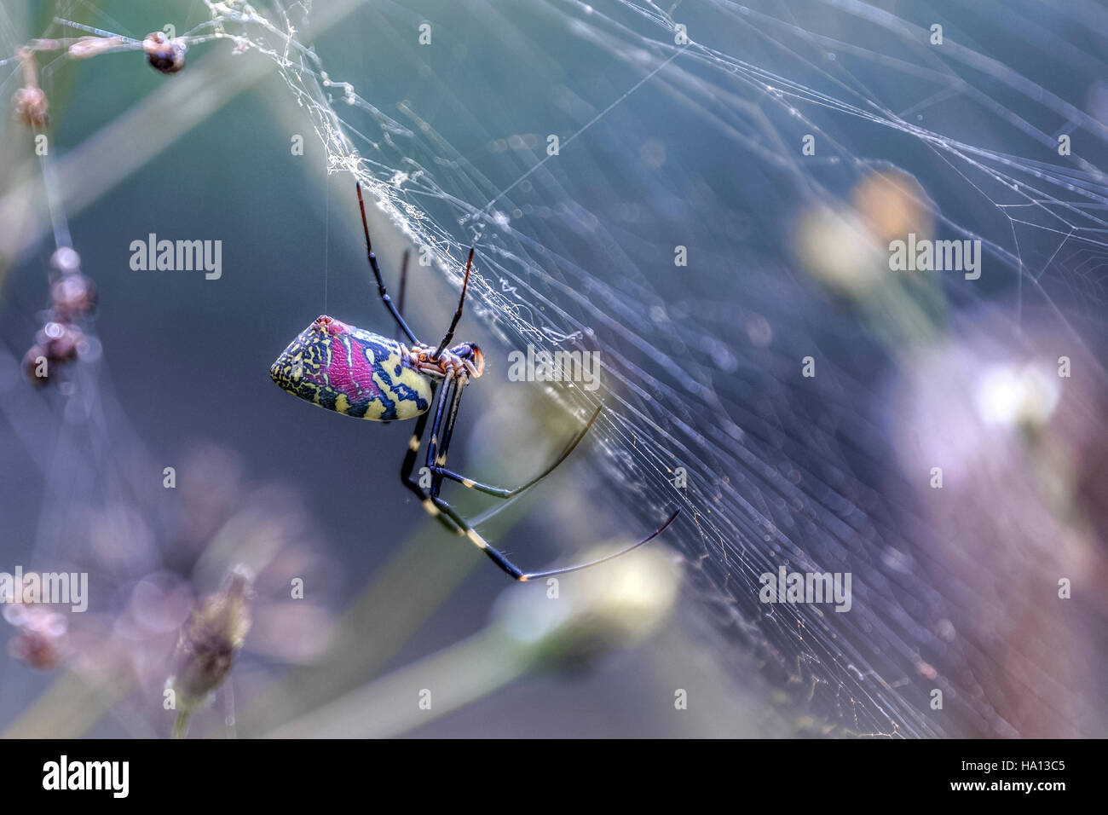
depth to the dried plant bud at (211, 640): 71 millimetres
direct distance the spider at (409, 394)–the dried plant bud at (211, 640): 39 millimetres
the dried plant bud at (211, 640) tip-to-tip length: 15 millimetres
